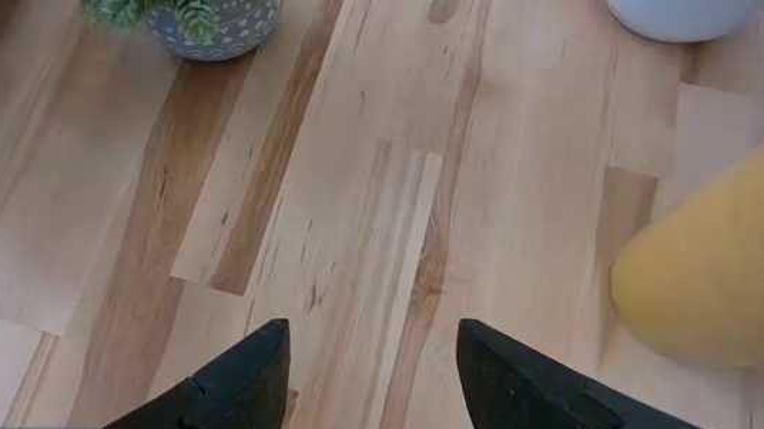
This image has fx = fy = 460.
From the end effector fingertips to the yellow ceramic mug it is 154 mm.
